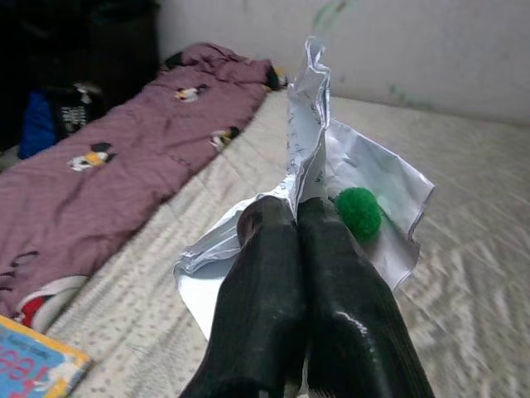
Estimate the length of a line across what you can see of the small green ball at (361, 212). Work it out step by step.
Physical size ≈ 2.0 cm
Opposite edges: (346, 188), (375, 235)
Size in the image = √((375 − 346)² + (235 − 188)²) = 55 px
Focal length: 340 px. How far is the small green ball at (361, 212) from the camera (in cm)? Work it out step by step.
Distance = focal length × physical size ÷ size in the image = 340 × 2.0 ÷ 55 = 12.4 cm
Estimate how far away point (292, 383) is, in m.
0.07
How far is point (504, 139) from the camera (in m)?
1.08
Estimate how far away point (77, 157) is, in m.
0.86
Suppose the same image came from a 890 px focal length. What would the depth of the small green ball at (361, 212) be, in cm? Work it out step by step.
Distance = focal length × physical size ÷ size in the image = 890 × 2.0 ÷ 55 = 32.4 cm
